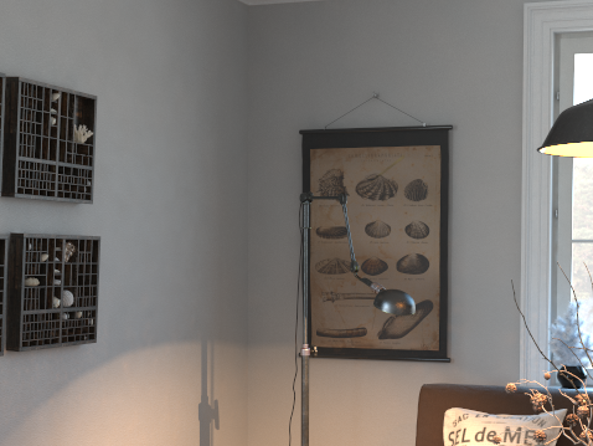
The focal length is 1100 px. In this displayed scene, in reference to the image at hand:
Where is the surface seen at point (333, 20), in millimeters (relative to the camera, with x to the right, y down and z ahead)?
(187, -1000, 5556)

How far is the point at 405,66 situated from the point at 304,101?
1.80 ft

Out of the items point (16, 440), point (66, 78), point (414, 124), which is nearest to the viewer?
point (16, 440)

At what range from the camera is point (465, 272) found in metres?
5.24

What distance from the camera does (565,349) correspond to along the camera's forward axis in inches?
194

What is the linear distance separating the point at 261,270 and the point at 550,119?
1648mm

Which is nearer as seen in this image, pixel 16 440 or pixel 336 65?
pixel 16 440

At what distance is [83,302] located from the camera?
429cm

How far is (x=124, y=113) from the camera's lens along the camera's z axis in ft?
15.4

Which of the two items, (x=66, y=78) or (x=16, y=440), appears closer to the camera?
(x=16, y=440)

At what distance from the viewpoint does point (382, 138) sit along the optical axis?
212 inches

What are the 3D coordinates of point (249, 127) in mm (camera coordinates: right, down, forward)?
(-232, -484, 5721)

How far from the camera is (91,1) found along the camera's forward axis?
4.48 metres

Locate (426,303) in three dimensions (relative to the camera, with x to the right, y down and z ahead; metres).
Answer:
(0.63, 0.39, 5.27)

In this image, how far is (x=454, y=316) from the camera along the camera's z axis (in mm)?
5250

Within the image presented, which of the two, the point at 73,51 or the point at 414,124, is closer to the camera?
the point at 73,51

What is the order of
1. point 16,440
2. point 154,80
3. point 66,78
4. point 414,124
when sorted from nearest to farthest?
point 16,440
point 66,78
point 154,80
point 414,124

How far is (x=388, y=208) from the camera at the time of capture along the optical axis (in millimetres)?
5360

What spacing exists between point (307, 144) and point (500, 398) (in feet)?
5.57

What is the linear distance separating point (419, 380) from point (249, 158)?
56.5 inches

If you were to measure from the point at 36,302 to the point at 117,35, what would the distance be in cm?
123

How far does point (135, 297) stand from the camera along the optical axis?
4.73m

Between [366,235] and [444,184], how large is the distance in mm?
465
